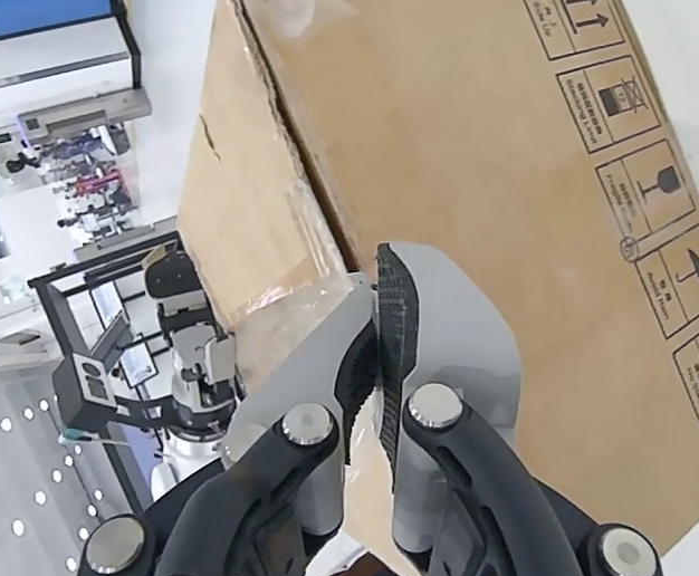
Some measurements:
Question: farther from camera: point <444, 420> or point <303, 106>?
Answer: point <303, 106>

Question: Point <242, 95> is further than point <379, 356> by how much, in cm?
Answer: approximately 7.5 cm

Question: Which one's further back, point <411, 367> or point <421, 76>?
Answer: point <421, 76>

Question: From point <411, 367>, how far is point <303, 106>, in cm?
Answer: approximately 10.2 cm

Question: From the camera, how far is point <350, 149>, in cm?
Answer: approximately 16.8 cm

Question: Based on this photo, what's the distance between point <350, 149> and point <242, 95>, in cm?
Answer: approximately 4.7 cm

